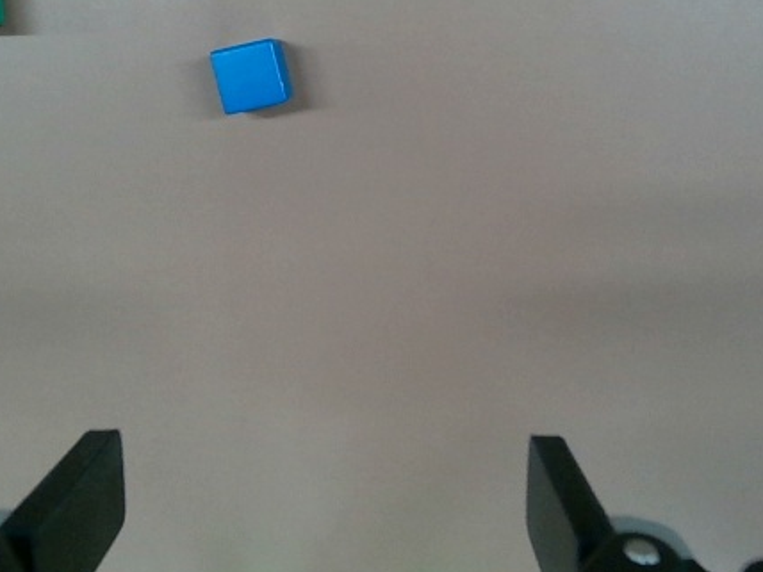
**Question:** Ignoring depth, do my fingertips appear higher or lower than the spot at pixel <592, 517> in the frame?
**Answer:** Higher.

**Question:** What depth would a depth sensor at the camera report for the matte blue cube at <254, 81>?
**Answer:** 52.8cm.

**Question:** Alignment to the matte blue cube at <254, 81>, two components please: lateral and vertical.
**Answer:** 8.1cm to the left, then 10.8cm up.

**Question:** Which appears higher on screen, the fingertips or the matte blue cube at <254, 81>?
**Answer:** The matte blue cube at <254, 81>.

